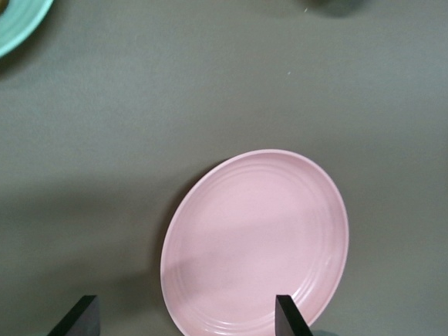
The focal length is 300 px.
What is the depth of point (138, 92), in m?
0.238
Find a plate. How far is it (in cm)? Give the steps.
Location: (258, 232)
Endpoints: (178, 329), (329, 177)
Apparent size = sqrt((329 - 178)^2 + (329 - 177)^2) = 214 px
True size: about 19.7 cm
Distance = focal length * true size / apparent size = 300 * 19.7 / 214 = 27.6 cm
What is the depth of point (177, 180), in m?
0.260
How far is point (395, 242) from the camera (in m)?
0.373
